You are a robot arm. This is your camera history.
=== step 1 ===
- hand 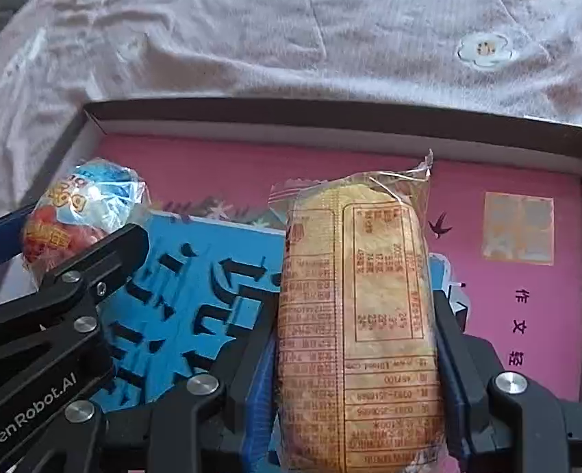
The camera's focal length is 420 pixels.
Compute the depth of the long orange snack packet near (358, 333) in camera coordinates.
95mm
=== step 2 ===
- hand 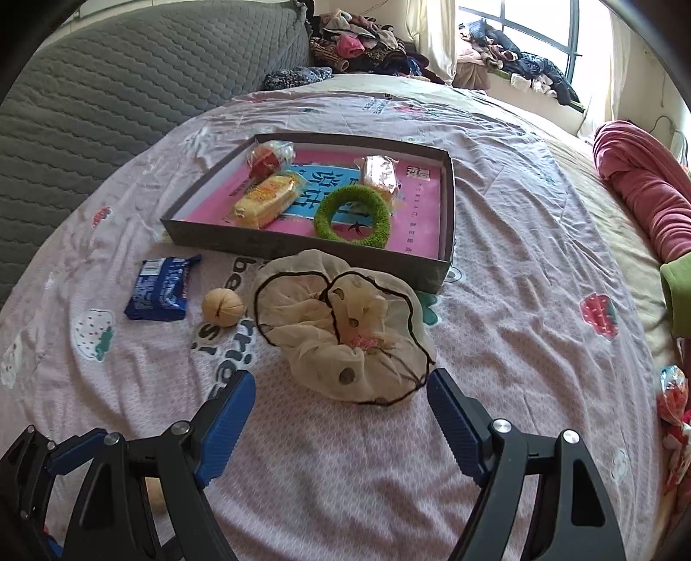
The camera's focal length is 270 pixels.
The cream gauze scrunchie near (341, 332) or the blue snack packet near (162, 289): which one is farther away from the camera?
the blue snack packet
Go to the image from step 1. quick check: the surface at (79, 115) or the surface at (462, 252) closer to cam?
the surface at (462, 252)
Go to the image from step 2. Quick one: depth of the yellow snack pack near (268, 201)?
245mm
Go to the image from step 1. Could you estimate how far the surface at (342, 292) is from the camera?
101mm
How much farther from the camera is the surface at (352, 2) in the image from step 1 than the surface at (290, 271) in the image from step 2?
112mm
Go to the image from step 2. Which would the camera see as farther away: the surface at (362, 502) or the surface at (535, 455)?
the surface at (362, 502)
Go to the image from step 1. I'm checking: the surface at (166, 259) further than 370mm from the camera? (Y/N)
N
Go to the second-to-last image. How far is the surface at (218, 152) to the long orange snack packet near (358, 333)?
162mm
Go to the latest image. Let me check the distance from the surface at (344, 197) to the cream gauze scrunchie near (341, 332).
148mm
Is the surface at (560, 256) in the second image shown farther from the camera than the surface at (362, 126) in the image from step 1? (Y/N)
Y
